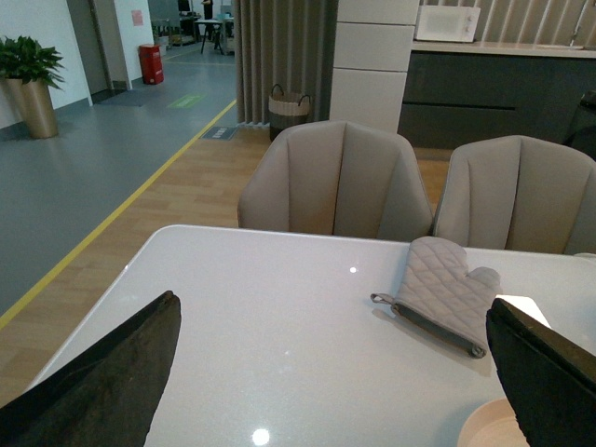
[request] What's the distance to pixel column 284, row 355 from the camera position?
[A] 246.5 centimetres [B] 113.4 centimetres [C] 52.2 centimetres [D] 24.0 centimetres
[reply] [C] 52.2 centimetres
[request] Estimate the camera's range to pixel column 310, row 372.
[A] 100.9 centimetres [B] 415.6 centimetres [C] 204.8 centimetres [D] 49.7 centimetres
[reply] [D] 49.7 centimetres
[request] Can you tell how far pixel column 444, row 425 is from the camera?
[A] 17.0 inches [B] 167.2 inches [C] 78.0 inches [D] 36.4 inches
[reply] [A] 17.0 inches
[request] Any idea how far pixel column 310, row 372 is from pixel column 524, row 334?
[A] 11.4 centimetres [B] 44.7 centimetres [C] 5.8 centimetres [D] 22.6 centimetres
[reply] [B] 44.7 centimetres
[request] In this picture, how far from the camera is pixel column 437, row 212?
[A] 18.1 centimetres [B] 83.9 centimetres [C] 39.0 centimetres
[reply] [B] 83.9 centimetres
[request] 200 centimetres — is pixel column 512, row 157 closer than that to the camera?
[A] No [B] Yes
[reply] [B] Yes
